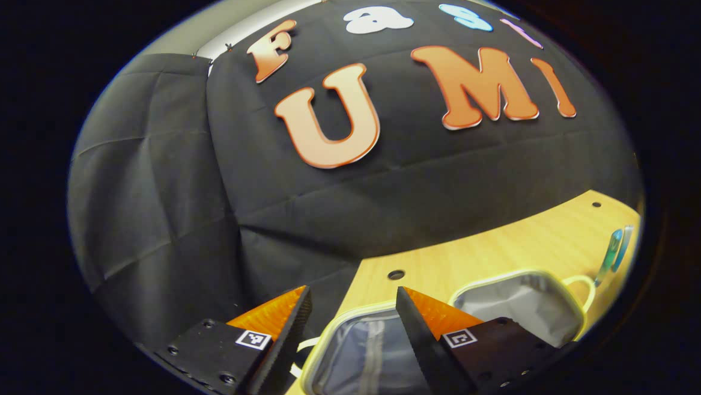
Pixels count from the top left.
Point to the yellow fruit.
Yellow fruit not visible
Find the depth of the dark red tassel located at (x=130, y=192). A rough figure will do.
No dark red tassel in view
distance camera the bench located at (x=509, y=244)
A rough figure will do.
44 centimetres
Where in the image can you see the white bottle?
Not in frame
